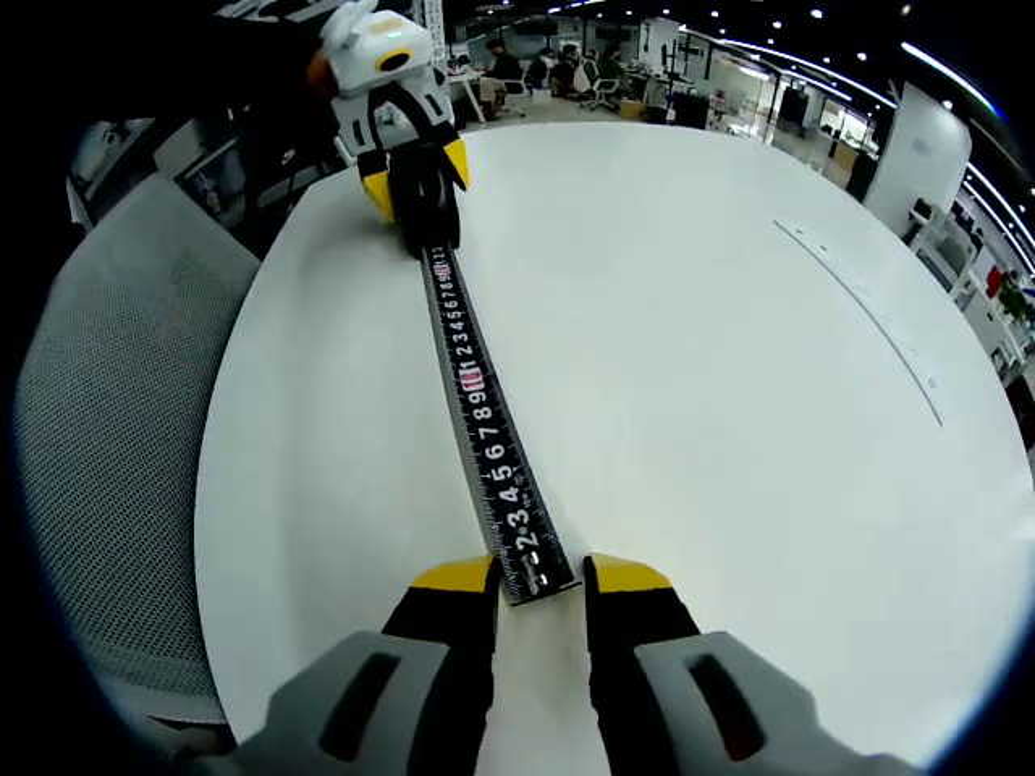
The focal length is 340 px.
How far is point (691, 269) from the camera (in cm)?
22.9
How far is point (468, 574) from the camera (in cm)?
9.0
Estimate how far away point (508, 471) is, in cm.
13.9
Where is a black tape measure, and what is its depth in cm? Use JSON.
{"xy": [523, 540], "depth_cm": 12.1}
